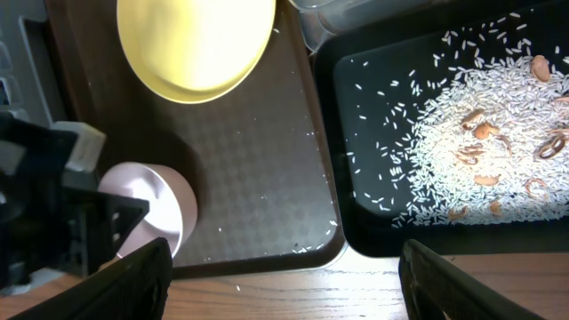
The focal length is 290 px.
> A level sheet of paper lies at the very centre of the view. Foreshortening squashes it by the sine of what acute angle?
~69 degrees
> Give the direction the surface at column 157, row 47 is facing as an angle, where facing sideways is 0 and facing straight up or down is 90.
~84 degrees
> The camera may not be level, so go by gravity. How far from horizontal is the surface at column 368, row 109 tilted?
~1 degree
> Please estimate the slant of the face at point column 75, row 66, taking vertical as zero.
~89 degrees
